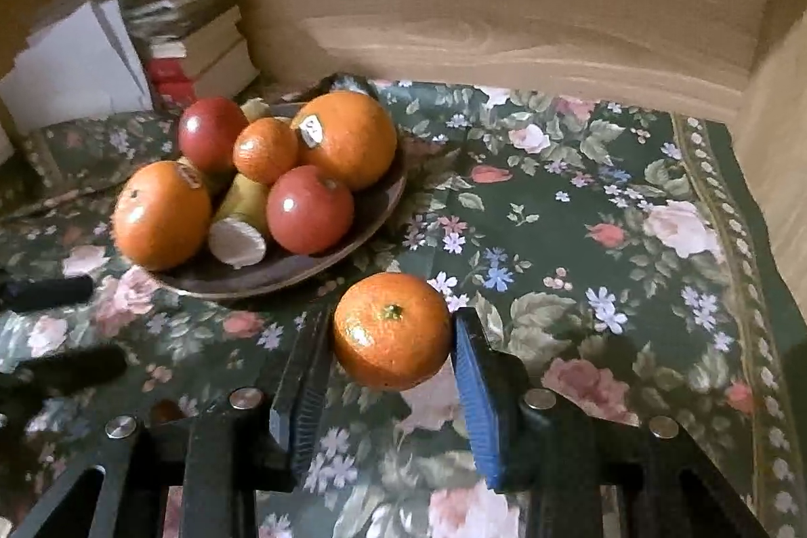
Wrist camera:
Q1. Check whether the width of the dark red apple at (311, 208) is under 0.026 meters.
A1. No

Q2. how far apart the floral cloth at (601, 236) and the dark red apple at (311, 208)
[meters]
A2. ~0.164 meters

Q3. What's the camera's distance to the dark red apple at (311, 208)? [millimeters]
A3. ~205 millimeters

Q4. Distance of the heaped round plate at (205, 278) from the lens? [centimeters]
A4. ~22.2 centimeters

